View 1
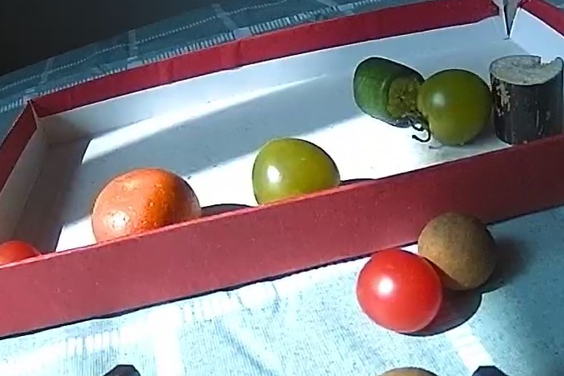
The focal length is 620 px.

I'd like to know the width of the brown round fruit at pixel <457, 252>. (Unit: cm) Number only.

2.8

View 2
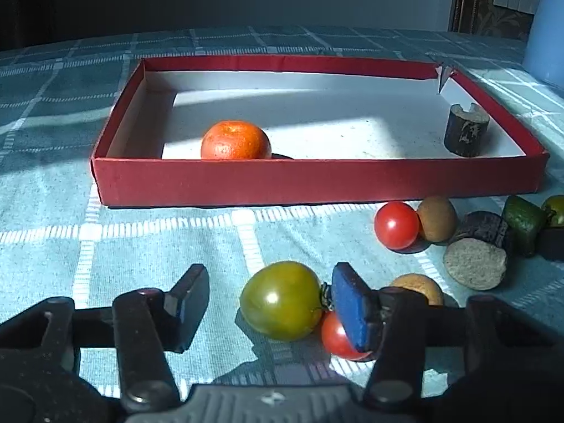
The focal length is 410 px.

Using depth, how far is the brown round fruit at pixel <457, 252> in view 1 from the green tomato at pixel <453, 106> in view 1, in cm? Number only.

10.1

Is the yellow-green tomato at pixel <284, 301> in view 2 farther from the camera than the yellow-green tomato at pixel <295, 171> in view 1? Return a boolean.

false

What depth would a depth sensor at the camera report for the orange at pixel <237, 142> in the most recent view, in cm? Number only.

24.8

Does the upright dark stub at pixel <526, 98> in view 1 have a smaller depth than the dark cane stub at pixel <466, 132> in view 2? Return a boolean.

true

